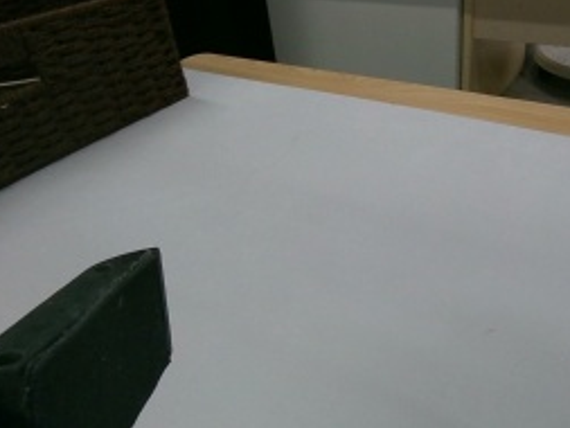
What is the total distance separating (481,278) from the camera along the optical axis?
27.1cm

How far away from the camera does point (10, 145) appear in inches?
18.05

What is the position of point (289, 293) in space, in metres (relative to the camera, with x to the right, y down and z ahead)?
(0.004, 0.048, 0.293)

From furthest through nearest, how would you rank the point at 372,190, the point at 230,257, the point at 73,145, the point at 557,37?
the point at 557,37 → the point at 73,145 → the point at 372,190 → the point at 230,257

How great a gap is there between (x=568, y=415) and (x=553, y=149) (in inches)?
9.13

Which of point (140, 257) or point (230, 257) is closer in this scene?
point (140, 257)

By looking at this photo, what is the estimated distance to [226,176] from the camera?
42.0 centimetres

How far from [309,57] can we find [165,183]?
154.3cm

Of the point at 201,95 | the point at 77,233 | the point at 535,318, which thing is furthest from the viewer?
the point at 201,95

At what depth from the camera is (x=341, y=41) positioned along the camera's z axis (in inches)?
67.50

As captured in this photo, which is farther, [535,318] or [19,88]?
[19,88]

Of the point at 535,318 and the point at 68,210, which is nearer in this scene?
the point at 535,318

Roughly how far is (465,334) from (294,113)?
0.312m

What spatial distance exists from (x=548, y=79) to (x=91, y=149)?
5.971 ft

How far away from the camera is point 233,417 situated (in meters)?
0.234

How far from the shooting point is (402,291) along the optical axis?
0.905 ft

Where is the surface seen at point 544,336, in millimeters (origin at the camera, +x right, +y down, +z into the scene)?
(131, 62, 230)

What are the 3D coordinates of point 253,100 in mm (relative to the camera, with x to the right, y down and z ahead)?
(-31, -122, 541)

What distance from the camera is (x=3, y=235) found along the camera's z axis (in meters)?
0.404

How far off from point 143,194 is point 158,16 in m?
0.217

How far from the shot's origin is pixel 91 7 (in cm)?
47.9

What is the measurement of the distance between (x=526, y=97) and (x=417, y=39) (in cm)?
52.4

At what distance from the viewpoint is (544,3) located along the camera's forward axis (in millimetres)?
1247
